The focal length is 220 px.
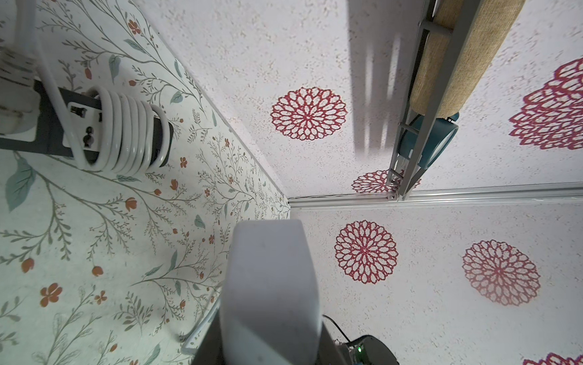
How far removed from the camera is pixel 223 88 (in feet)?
1.414

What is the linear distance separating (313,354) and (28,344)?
9.48 inches

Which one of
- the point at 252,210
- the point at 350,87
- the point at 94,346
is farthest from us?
the point at 252,210

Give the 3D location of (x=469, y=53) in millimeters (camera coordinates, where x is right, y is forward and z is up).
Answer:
(167, 231, 114)

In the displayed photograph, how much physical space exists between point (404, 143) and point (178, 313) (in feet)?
1.446

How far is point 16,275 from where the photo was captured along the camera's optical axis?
0.493ft

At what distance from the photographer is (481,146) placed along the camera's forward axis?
57.8 cm

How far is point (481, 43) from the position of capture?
0.222 meters

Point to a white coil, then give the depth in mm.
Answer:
(122, 135), 179 mm

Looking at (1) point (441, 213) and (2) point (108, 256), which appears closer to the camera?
(2) point (108, 256)

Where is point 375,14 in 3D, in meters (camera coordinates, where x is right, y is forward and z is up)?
(0.112, 0.322, 0.213)

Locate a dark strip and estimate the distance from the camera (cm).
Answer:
[50, 141], 15.0 cm

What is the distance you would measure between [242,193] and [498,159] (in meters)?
0.654

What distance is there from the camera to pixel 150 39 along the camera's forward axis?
28.6 cm

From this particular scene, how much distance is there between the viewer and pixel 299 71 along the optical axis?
402 mm

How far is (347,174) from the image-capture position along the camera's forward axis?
74.1cm

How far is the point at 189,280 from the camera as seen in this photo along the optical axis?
0.322 metres

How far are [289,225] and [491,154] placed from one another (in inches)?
28.11

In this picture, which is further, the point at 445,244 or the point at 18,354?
the point at 445,244
